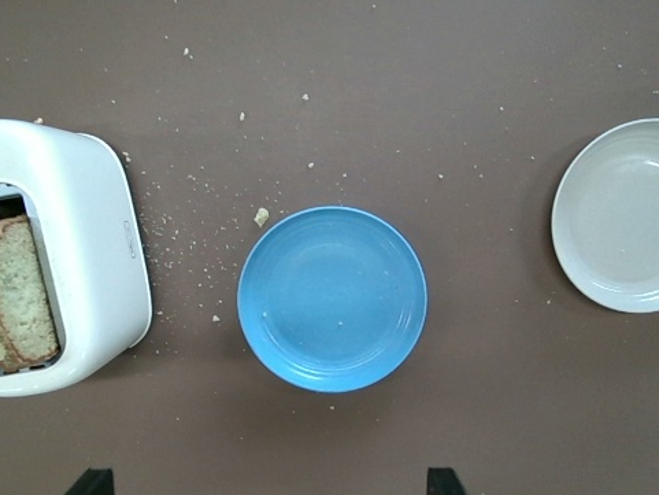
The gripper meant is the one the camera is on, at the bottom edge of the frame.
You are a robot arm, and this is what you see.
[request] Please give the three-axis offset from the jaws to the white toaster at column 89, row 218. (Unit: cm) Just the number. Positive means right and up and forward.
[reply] (-17.3, 8.8, 29.1)
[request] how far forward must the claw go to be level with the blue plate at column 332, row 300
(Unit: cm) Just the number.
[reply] 41.4
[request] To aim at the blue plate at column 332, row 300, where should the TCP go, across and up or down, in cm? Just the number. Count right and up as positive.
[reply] (3.8, 0.2)
